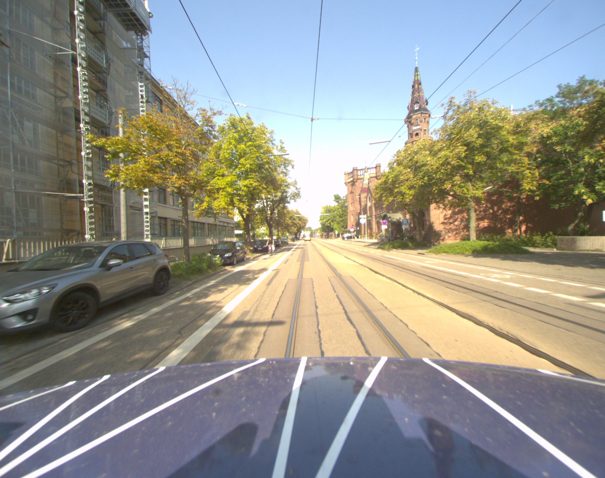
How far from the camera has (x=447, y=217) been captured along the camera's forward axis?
1058 inches

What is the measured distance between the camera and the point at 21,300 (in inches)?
149

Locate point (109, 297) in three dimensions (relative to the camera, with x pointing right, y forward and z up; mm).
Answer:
(-4218, 5197, -1281)

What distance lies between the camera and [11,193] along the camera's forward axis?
11085 mm

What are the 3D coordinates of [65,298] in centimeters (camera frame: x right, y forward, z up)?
(-417, 420, -105)

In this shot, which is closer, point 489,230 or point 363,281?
point 363,281

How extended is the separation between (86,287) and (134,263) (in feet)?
6.21

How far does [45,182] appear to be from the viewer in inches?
542

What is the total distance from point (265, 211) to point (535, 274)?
28.2 m

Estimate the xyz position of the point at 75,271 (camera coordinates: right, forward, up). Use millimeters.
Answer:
(-4599, 4826, -663)

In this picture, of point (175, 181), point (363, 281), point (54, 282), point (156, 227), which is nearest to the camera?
point (54, 282)

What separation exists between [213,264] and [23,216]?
9.27 meters

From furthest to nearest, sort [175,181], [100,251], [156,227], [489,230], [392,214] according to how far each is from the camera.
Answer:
[392,214]
[489,230]
[156,227]
[175,181]
[100,251]

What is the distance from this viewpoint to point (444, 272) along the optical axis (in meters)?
9.85

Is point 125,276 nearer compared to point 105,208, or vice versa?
point 125,276

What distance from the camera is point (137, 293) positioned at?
238 inches

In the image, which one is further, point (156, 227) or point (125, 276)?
point (156, 227)

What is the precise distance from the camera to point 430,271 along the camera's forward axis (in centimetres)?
1003

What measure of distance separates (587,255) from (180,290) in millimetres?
20532

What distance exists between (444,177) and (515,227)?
507 inches

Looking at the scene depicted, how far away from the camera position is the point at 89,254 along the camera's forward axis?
534 centimetres

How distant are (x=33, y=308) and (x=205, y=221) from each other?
41342mm

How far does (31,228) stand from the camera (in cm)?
1186
